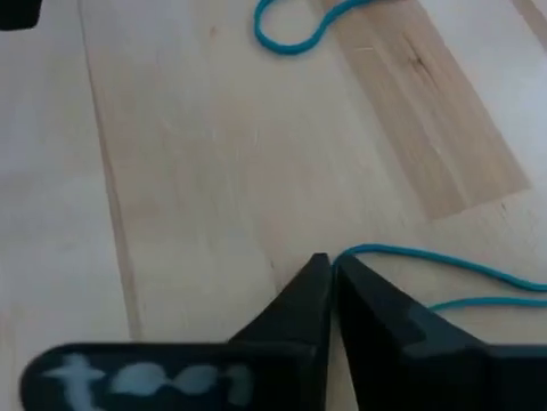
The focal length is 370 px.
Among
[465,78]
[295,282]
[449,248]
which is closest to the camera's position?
[295,282]

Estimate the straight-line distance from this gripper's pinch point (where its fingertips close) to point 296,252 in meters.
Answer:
0.013

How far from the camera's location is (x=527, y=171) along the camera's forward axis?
11.6 centimetres

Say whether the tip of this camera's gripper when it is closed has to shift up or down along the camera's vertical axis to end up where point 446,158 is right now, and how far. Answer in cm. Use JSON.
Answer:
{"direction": "up", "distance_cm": 3.6}

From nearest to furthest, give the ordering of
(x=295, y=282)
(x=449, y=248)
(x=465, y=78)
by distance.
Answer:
(x=295, y=282), (x=449, y=248), (x=465, y=78)

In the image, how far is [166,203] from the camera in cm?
11.8

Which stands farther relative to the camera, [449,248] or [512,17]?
[512,17]

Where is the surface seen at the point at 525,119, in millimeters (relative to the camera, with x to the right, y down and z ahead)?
(89, -30, 123)

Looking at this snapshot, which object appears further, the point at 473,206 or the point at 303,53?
the point at 303,53

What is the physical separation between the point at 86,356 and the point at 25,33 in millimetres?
153

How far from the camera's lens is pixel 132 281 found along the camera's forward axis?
0.358 feet

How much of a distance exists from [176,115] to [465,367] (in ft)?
0.381

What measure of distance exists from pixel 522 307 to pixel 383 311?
60 mm

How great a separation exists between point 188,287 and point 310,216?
0.041 metres

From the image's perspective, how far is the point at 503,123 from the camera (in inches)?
4.83

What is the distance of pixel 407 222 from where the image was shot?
11.2cm

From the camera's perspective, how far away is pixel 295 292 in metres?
0.080

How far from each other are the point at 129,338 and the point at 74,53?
10.5 cm

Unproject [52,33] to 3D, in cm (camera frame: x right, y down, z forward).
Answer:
(-8.2, -6.4, 14.4)

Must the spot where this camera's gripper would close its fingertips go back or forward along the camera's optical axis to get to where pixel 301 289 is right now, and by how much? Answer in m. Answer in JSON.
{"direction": "back", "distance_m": 0.026}

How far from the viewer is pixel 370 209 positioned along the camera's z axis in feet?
0.373

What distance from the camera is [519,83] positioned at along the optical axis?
128 millimetres

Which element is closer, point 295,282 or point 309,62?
point 295,282

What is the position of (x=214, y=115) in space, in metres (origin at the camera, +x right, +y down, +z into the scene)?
(-0.020, -0.031, 0.129)

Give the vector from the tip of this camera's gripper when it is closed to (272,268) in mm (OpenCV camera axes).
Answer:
(-19, -2, 0)

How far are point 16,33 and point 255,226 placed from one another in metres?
0.118

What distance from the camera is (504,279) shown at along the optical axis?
0.102m
